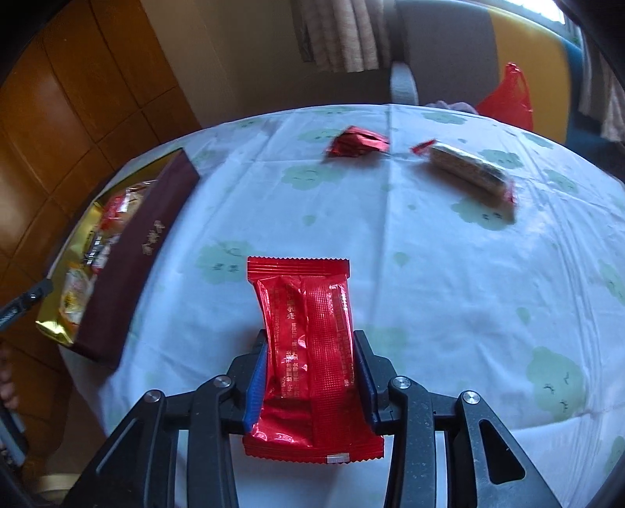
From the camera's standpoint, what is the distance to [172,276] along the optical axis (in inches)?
7.57

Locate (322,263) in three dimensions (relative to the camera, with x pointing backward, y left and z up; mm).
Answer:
(-139, -7, 5)

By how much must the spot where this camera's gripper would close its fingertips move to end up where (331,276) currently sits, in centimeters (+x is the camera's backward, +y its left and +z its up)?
(-0.6, -1.0, 3.4)

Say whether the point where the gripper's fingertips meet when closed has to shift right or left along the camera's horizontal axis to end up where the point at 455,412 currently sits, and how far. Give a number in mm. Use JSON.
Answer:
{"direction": "right", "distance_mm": 49}

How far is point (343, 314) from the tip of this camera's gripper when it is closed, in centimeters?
2.5

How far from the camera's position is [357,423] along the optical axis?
0.084 m

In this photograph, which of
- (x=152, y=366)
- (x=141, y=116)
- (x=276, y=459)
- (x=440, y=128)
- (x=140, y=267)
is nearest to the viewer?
(x=276, y=459)

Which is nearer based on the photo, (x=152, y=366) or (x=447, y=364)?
(x=447, y=364)

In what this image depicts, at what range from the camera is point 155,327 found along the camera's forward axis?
0.166 meters

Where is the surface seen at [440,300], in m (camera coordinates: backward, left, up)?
(-0.135, -0.081, -0.017)

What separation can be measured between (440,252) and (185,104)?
1.919 meters

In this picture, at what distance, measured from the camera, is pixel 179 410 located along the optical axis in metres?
0.064

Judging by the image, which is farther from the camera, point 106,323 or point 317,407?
point 106,323

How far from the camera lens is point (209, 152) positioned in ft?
1.117

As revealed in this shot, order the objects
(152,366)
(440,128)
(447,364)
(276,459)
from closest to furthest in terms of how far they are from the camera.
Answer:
(276,459) → (447,364) → (152,366) → (440,128)

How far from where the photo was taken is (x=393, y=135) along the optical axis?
0.826ft

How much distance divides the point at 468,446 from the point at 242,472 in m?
0.118

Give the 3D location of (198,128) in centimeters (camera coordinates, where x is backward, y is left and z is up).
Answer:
(-144.6, 85.7, 110.1)

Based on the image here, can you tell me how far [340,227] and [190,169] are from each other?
223mm

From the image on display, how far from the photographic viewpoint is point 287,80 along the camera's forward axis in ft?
3.333

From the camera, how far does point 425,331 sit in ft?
0.416

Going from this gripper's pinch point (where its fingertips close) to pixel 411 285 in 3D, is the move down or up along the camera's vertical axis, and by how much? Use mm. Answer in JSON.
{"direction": "up", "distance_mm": 29}

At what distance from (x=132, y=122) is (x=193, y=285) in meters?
1.543

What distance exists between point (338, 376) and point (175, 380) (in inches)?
4.71

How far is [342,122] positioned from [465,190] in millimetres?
207

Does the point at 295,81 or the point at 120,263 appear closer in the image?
the point at 120,263

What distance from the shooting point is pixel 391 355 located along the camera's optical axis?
0.124 meters
